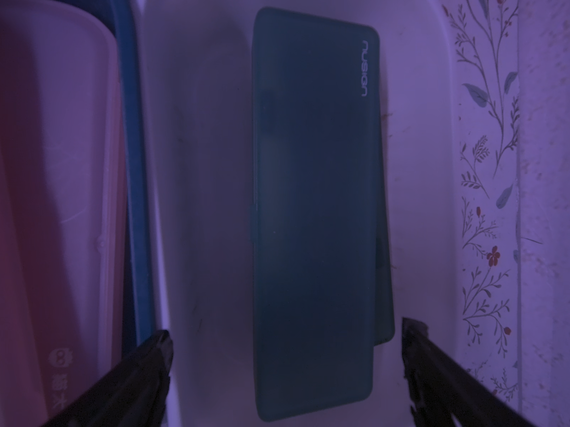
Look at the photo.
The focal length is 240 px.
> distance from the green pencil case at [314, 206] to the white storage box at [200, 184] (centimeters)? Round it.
Measured in 3D, the distance from the green pencil case at [314, 206] to the white storage box at [200, 184] is 7 cm.
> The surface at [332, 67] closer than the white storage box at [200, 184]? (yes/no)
yes
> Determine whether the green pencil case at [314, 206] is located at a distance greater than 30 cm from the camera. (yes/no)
no
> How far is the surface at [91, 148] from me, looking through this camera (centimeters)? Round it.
The surface at [91, 148] sits 12 cm from the camera.
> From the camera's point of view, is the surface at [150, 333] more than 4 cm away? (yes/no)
yes
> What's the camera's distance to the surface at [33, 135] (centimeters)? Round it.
The camera sees the surface at [33, 135] at a depth of 12 cm.
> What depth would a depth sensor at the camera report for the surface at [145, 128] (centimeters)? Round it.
From the look of it, the surface at [145, 128] is 9 cm from the camera.
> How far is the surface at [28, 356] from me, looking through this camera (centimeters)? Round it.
The camera is separated from the surface at [28, 356] by 12 cm.
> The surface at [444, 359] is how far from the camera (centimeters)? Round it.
In camera coordinates, the surface at [444, 359] has a depth of 8 cm.
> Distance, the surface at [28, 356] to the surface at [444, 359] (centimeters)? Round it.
Taking depth into account, the surface at [28, 356] and the surface at [444, 359] are 19 cm apart.
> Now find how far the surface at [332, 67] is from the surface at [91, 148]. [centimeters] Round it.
The surface at [332, 67] lies at a distance from the surface at [91, 148] of about 13 cm.
